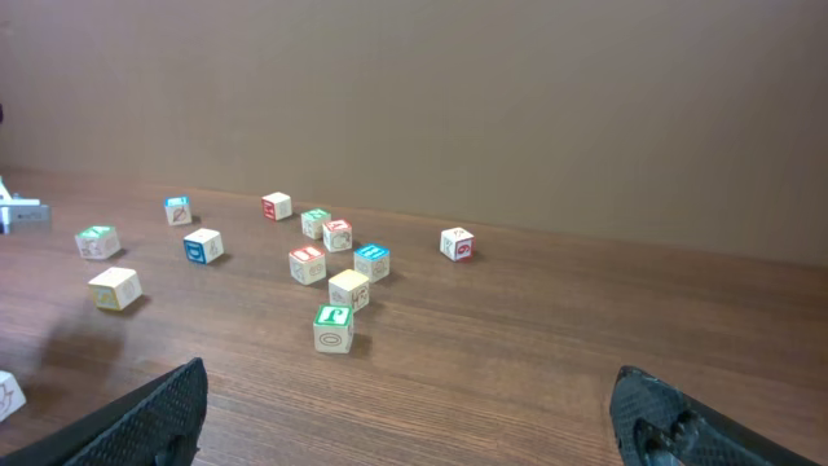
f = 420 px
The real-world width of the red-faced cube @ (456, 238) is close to 4.0 centimetres.
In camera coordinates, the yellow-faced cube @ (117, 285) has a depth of 40.2 centimetres.
